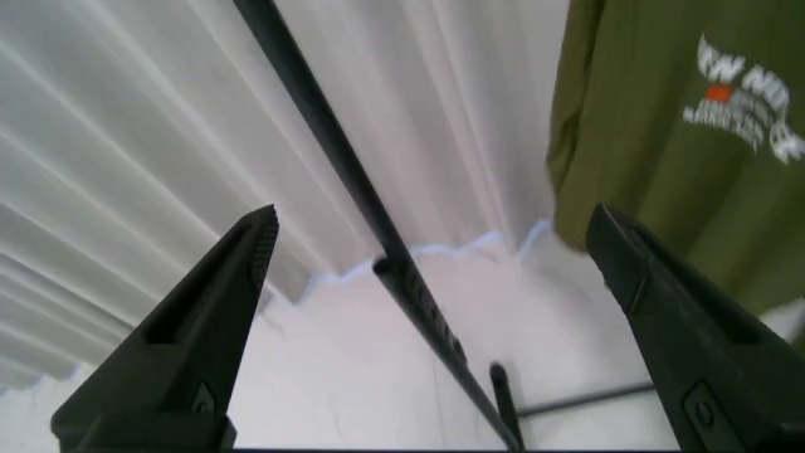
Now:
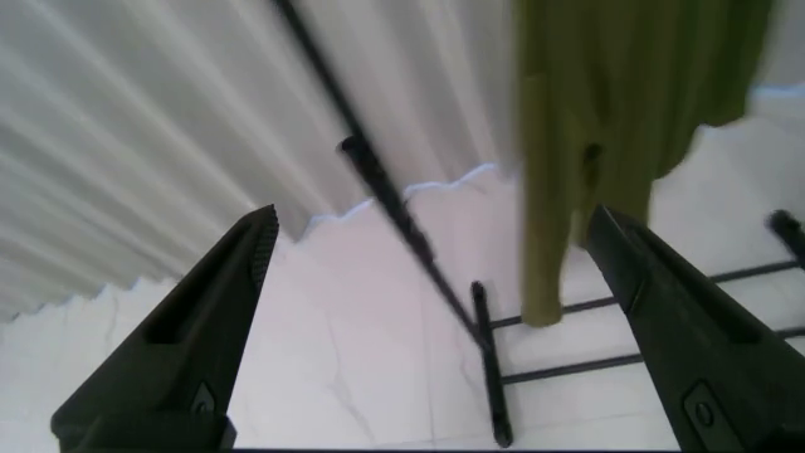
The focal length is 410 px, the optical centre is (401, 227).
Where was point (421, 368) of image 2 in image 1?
out of view
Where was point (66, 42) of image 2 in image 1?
[50, 115]
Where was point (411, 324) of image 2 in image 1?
[425, 410]
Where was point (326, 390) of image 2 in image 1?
out of view
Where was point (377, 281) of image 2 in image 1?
[384, 359]
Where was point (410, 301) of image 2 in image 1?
[422, 383]
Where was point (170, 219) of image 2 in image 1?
[156, 291]
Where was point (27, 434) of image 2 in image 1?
out of view
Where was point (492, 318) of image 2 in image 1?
[516, 407]
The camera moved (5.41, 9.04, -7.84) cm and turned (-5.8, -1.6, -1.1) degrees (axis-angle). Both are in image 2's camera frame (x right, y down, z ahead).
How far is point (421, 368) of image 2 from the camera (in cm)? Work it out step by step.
Same point in image 1: out of view, so can't triangulate
Depth by eye: about 109.0 cm
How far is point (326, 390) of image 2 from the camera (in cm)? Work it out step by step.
Same point in image 1: out of view, so can't triangulate
Depth by eye: about 115.2 cm
